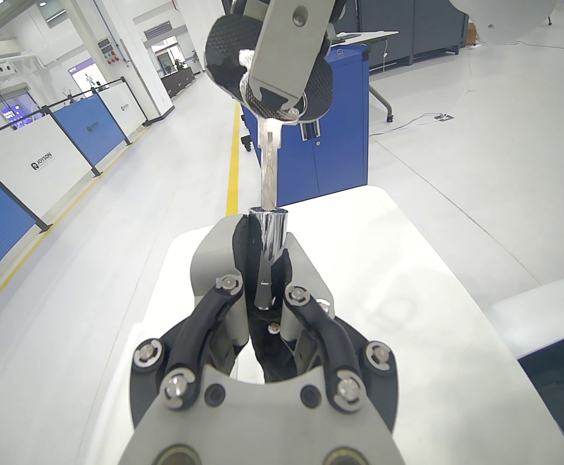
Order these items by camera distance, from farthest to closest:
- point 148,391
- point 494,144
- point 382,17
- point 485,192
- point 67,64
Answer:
1. point 67,64
2. point 382,17
3. point 494,144
4. point 485,192
5. point 148,391

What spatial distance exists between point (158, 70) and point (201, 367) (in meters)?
7.53

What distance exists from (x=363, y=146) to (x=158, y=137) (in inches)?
167.11

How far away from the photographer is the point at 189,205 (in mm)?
1960

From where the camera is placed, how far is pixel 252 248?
0.10m

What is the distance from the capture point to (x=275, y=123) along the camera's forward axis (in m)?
0.10

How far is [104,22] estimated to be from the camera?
12.087 feet

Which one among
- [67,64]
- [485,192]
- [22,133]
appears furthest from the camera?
[67,64]

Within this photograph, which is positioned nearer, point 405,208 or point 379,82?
point 405,208

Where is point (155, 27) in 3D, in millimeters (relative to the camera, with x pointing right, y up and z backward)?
(-2985, 4895, -4894)

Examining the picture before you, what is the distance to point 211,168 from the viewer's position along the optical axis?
95.66 inches

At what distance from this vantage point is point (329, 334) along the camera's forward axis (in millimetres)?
75

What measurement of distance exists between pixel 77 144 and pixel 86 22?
8.734 feet

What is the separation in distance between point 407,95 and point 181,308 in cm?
319.0

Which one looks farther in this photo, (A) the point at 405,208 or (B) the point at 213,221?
(B) the point at 213,221

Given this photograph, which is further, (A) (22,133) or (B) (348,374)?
(A) (22,133)

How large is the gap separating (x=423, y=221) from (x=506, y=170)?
0.70 metres

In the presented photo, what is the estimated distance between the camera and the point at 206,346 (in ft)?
0.23

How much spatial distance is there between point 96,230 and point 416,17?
4.76 metres

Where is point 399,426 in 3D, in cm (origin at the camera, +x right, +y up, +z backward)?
(13.8, -22.7, -25.4)

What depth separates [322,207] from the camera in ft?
1.94

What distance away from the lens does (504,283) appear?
920mm

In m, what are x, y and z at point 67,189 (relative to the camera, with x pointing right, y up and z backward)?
(-3.027, 0.613, -2.845)
